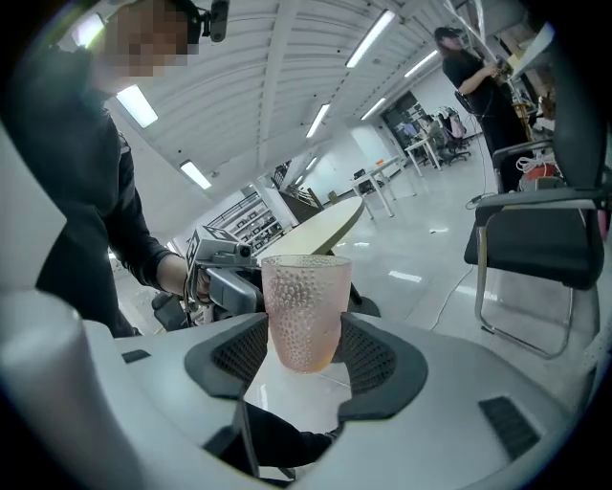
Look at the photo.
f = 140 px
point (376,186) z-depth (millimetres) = 1944
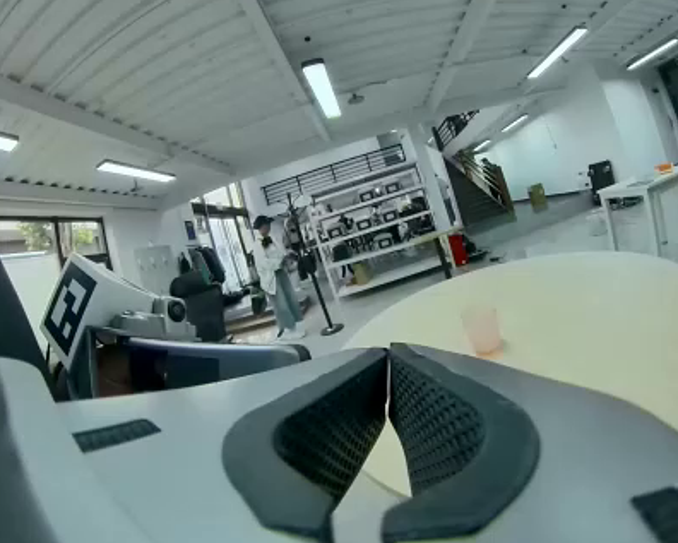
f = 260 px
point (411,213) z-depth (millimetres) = 4058
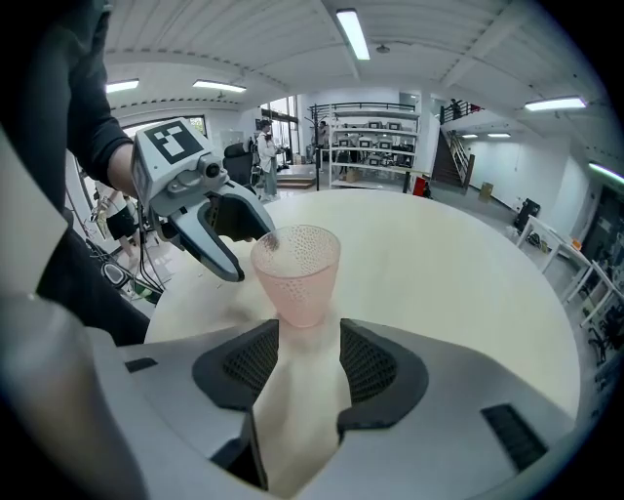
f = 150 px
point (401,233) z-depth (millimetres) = 341
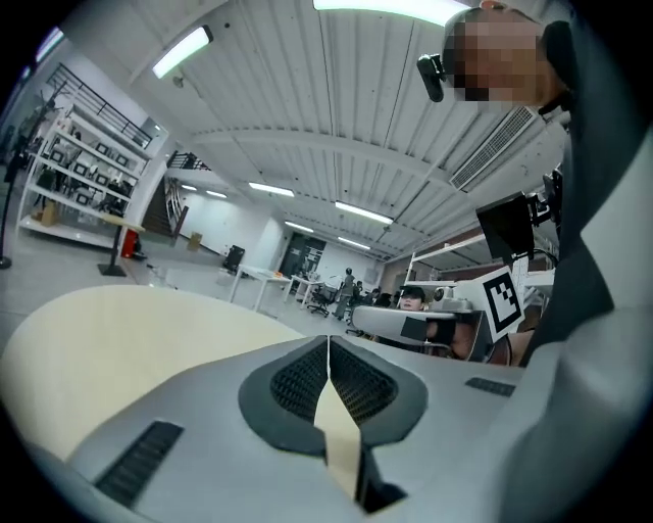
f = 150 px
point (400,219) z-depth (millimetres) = 3455
